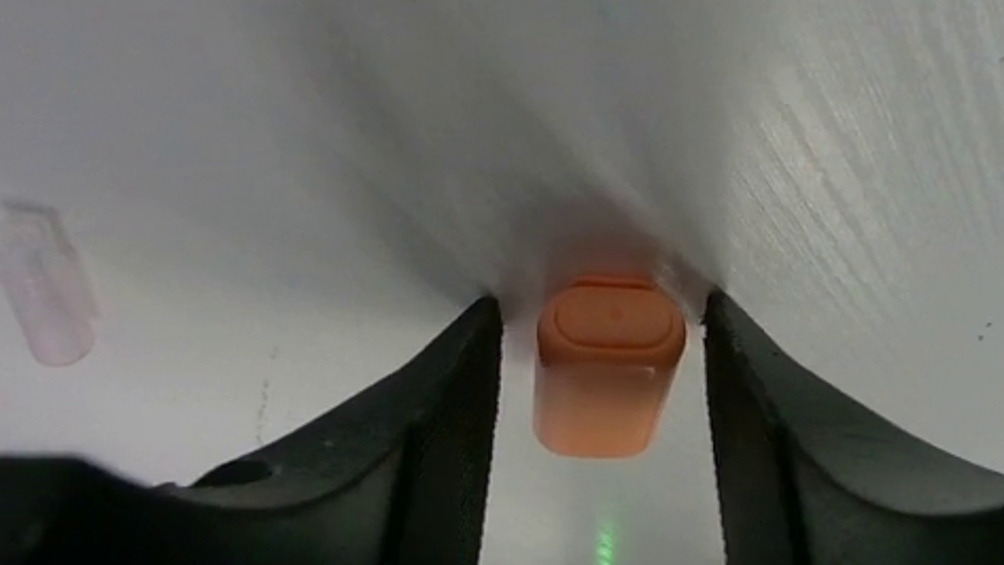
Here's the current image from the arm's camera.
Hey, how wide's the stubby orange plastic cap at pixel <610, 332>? 0.022 metres
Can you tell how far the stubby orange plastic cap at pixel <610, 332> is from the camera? 0.133 metres
